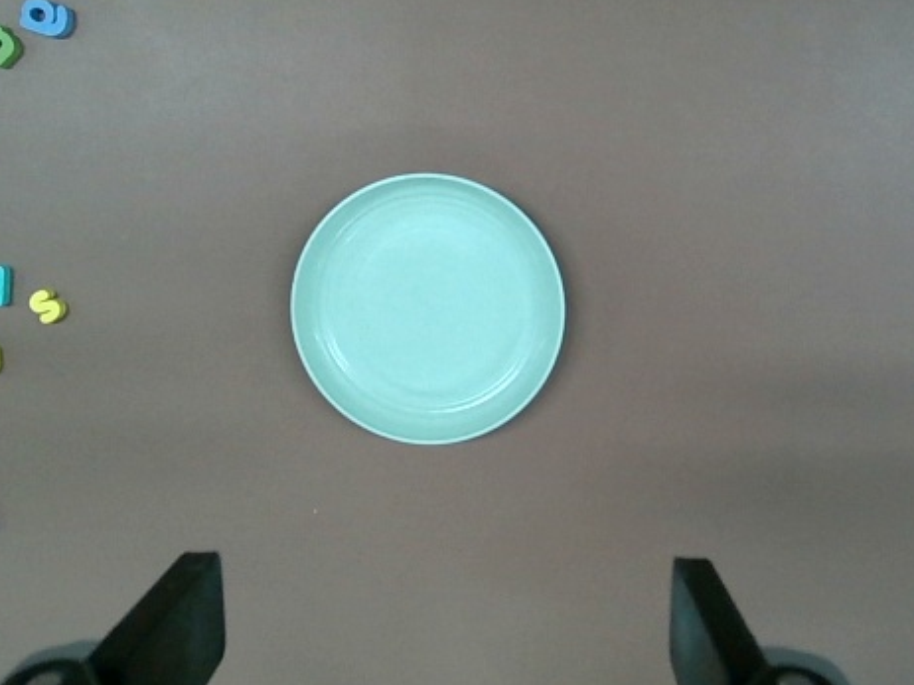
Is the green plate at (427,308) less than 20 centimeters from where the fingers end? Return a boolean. false
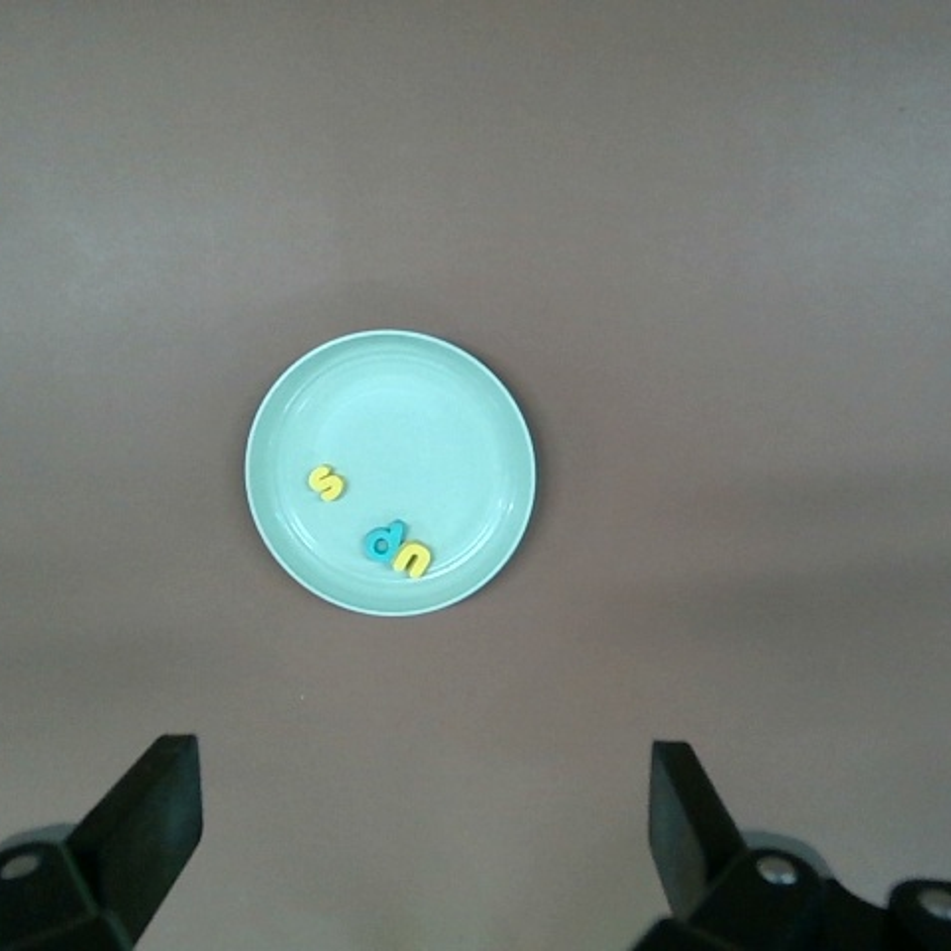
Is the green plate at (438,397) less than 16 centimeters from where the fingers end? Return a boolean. false
